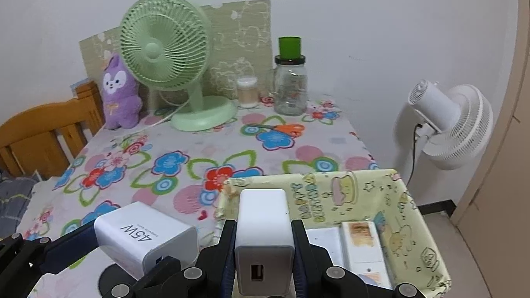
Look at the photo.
| the smaller white charger z-depth | 10 cm. |
| spatial distance the smaller white charger located at (x=264, y=241) to the yellow fabric basket located at (x=413, y=212) | 18 cm. |
